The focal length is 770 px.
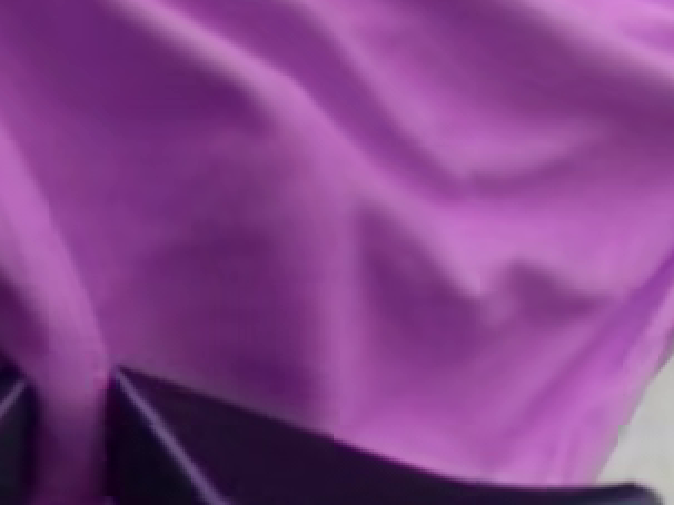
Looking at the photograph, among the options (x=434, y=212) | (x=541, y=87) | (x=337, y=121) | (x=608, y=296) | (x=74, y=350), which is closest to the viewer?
(x=74, y=350)

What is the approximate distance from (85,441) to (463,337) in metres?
0.093

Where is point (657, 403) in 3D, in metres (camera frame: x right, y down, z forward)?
(0.121, 0.054, 0.260)

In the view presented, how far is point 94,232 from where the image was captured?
108 mm

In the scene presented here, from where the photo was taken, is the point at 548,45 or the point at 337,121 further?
the point at 548,45

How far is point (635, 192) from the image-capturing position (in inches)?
8.42

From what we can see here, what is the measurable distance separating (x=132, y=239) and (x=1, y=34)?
0.036 m

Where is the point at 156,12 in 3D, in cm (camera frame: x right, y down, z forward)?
(-2.4, -3.4, 10.2)

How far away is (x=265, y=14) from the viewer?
0.117 m

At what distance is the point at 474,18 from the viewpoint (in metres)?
0.161

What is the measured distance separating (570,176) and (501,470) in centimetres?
7.3

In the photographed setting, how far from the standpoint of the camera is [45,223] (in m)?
0.102

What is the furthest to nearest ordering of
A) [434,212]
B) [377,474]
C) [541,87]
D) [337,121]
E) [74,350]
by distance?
[541,87] > [434,212] > [337,121] > [74,350] > [377,474]

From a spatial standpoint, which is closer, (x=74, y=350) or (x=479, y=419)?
(x=74, y=350)

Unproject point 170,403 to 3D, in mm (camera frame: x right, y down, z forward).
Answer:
(-18, 17, 85)

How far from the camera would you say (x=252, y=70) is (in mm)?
109

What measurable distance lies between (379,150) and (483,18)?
0.145 ft

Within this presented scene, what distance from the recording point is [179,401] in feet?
0.285

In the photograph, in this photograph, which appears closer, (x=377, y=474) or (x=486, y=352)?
(x=377, y=474)

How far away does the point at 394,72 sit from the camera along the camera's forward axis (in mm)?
149

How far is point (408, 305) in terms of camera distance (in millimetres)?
154

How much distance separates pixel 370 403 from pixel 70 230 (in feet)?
0.247

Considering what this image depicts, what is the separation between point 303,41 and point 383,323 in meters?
0.058
